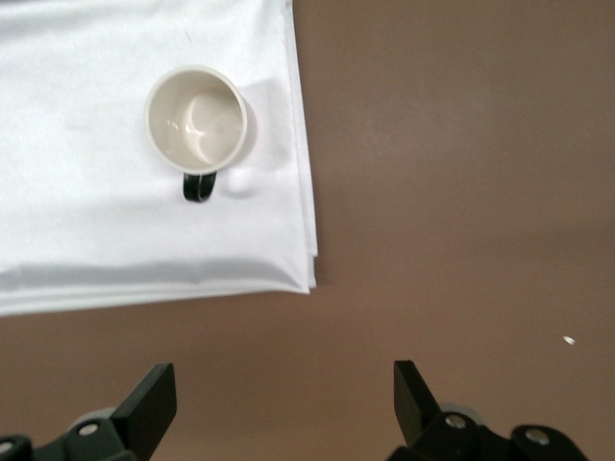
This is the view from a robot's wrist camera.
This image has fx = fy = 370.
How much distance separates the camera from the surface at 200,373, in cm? 47.1 cm or so.
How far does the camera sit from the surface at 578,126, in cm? The depth is 41.2 cm.
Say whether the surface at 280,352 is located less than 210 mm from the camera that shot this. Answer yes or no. No
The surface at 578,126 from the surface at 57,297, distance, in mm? About 644 mm apart.
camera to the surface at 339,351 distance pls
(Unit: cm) Depth: 46.2 cm.
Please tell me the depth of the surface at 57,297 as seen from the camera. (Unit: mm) About 454 mm from the camera.
